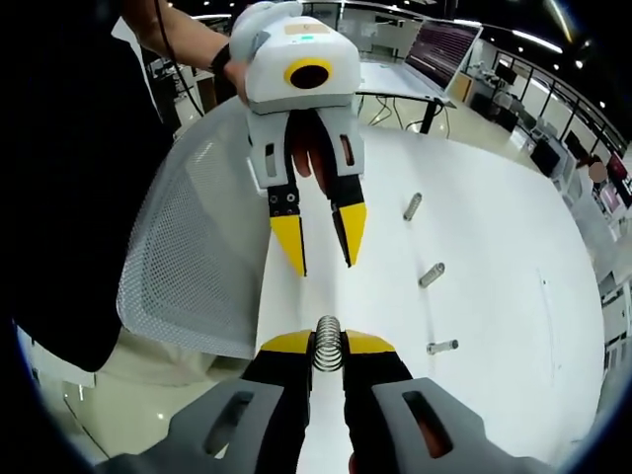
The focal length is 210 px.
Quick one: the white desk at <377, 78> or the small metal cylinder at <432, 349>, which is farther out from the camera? The white desk lies farther out.
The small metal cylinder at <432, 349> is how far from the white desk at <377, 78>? It's about 61 cm.
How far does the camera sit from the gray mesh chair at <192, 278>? 20 cm, roughly.
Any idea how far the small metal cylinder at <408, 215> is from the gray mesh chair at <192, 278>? Just about 33 cm.
